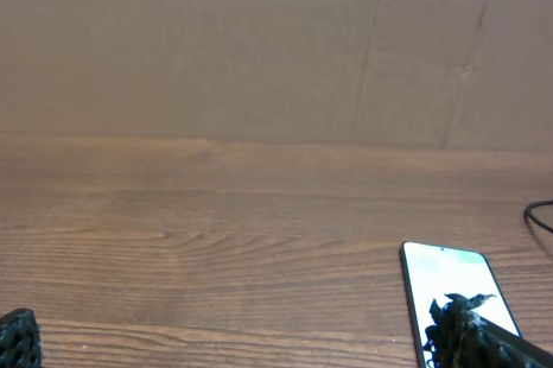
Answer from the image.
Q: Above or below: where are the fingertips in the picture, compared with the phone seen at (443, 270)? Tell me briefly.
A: The fingertips appear below the phone seen at (443, 270) in the picture.
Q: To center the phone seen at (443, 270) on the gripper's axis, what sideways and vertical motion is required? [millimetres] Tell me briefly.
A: The gripper should go 197 millimetres right and 144 millimetres down.
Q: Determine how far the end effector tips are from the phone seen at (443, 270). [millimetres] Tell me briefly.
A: Around 323 millimetres, I'd say.
